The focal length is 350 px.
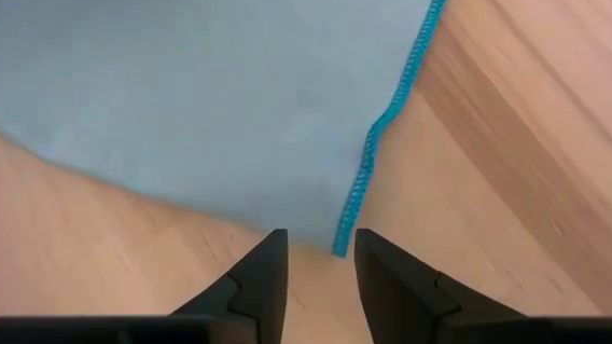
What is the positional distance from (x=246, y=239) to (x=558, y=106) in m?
0.150

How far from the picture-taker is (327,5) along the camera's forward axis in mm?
172

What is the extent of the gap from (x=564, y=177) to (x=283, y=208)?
121mm

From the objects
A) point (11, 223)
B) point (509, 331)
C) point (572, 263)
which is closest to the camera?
point (509, 331)

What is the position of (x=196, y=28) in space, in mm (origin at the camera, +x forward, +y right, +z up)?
(178, -56, 73)

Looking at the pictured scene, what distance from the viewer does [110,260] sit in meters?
0.166

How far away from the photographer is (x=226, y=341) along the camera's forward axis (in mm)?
39

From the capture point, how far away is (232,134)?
16.8 cm

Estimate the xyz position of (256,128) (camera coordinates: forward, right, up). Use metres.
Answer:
(0.167, -0.024, 0.021)

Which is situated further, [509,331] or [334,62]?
[334,62]

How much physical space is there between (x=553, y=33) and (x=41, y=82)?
0.255 metres

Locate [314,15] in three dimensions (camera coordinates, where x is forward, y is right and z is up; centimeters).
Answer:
(17.2, 0.4, 7.6)

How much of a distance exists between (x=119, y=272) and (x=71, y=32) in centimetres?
13.2

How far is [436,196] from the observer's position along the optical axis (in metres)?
0.155

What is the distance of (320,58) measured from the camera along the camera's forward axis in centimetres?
16.9

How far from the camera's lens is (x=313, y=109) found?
166 mm

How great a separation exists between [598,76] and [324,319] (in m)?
0.158

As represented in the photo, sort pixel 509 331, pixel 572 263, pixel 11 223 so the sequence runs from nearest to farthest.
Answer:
pixel 509 331
pixel 572 263
pixel 11 223

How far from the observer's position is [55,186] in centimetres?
17.5

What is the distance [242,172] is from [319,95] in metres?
0.051

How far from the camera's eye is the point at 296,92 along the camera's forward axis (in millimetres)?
168

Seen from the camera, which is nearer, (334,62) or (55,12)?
(334,62)
